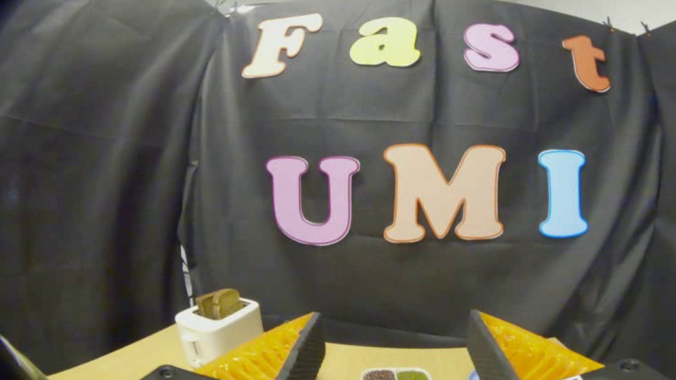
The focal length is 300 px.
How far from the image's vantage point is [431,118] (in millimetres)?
821

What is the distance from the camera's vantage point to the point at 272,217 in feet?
3.08

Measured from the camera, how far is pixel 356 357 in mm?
632

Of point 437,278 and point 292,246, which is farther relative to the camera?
point 292,246

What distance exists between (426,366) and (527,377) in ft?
2.09

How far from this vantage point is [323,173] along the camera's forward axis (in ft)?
2.94

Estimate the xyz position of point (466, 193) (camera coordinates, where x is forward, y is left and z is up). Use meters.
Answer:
(0.770, -0.349, -0.010)

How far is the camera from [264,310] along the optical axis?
0.93 metres

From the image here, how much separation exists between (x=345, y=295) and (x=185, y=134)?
0.86 m

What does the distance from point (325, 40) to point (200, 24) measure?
0.59 metres

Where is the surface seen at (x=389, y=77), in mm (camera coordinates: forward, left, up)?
(878, -146, 405)

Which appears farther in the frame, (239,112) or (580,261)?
(239,112)

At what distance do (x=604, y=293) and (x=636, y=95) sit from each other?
0.80m

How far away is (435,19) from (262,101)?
2.264ft

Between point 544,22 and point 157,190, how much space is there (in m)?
1.58

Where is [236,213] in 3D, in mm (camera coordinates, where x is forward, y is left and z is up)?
(976, 344, -88)

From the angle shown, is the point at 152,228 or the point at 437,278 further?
the point at 152,228

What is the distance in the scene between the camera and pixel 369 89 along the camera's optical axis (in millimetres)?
890

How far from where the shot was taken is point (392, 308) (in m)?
0.81

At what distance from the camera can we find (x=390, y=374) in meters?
0.53

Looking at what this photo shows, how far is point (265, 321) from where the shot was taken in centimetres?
92.2
